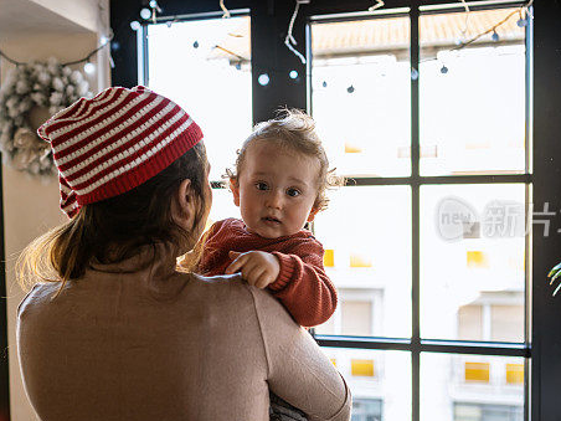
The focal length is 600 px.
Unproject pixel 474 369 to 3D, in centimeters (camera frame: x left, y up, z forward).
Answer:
(-60, -50, 195)

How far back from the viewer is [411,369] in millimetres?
1951

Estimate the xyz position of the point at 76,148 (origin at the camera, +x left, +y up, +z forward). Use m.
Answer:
(0.29, 0.09, 0.83)

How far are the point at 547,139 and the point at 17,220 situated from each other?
66.6 inches

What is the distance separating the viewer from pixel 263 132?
1.33 m

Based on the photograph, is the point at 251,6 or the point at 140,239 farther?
the point at 251,6

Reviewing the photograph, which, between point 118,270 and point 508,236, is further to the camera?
point 508,236

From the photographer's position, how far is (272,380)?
2.84 feet

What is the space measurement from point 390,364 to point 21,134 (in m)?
1.41

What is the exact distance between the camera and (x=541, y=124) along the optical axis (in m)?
1.81

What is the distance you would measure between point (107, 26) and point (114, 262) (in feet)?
4.62

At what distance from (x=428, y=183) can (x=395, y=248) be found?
0.76 ft

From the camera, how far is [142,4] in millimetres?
1988

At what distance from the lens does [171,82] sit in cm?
205

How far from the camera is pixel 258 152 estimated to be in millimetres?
1294

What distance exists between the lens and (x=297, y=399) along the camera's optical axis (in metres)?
0.91

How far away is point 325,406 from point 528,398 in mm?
1180

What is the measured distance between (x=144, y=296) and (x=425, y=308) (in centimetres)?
134

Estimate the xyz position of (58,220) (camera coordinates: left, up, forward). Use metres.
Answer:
(0.76, -0.03, 1.99)

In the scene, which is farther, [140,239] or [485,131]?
[485,131]

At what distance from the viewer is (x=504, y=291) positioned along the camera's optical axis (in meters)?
1.93
